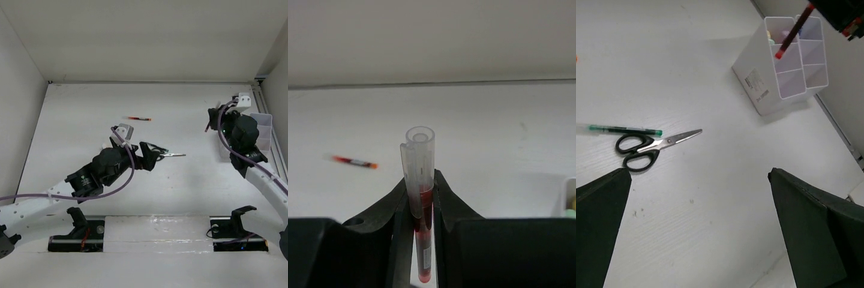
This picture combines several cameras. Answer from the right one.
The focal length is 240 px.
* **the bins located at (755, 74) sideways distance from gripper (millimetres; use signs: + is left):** -106
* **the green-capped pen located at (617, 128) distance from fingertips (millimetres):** 261
